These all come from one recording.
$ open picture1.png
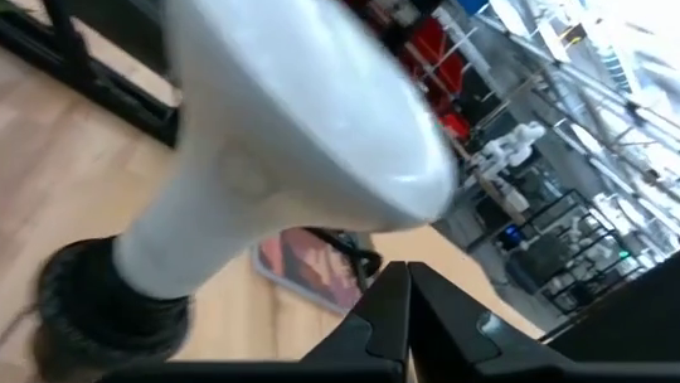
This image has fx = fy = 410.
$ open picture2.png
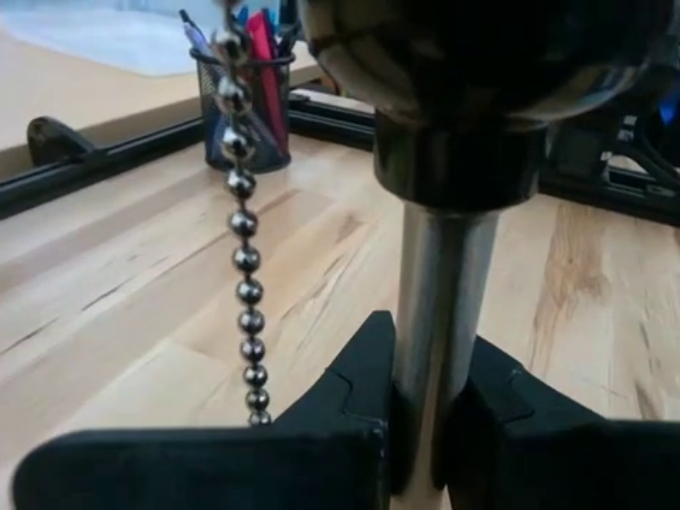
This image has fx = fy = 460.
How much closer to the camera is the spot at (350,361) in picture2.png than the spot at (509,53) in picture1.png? 450.1 centimeters
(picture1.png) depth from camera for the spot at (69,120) Approximately 49.8 centimeters
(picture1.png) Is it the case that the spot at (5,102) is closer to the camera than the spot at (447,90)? Yes
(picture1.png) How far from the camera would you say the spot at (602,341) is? Approximately 108.2 centimeters
